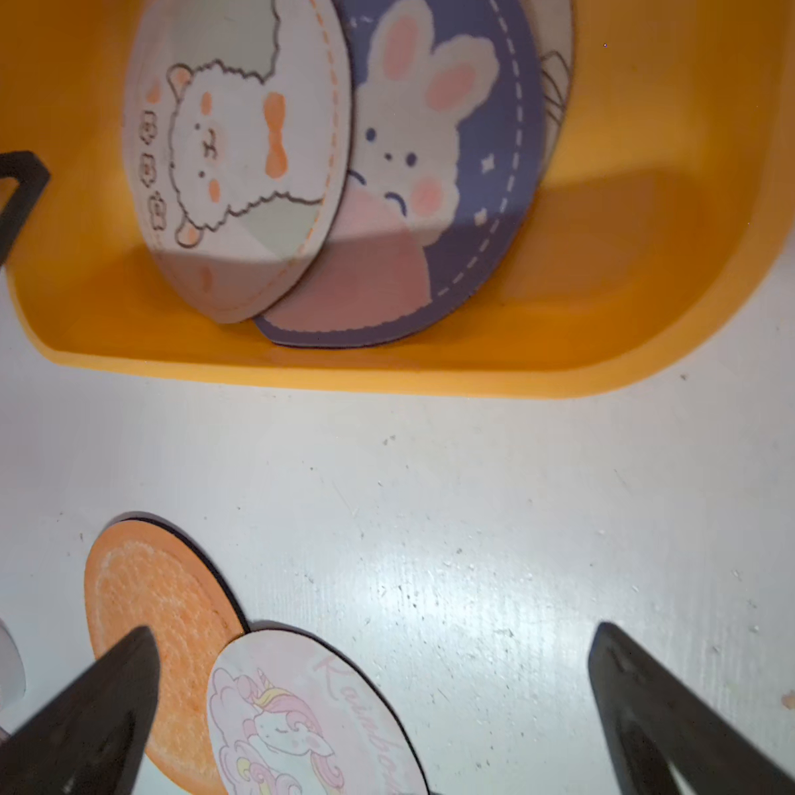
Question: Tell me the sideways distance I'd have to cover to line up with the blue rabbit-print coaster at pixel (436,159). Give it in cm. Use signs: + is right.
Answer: 2.2

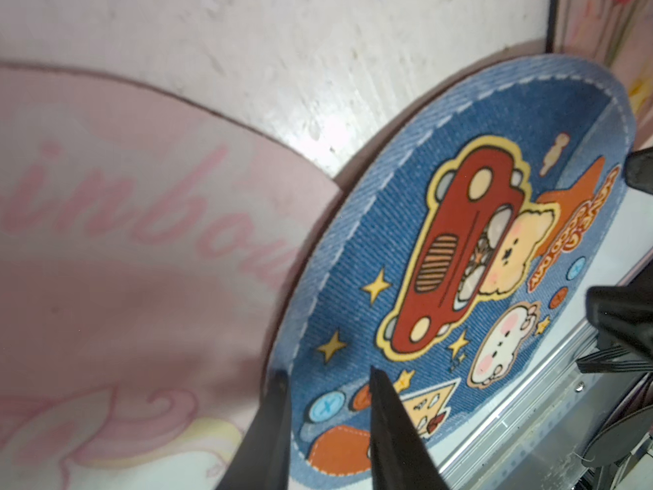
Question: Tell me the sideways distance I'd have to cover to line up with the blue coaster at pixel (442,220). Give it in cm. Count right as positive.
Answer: 3.5

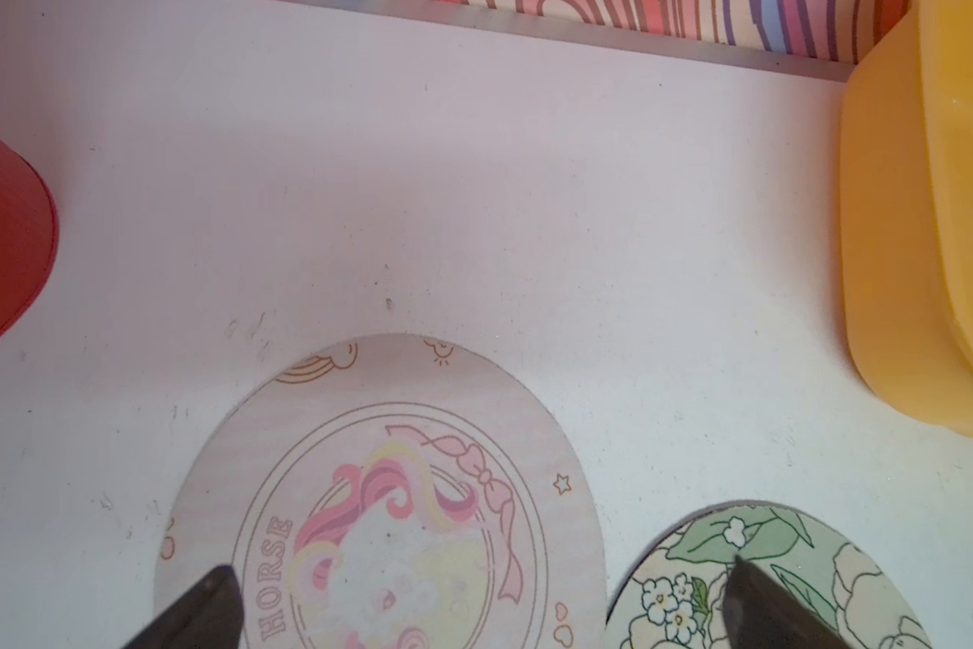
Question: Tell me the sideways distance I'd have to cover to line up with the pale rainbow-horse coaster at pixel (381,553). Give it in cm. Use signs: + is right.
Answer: -3.8

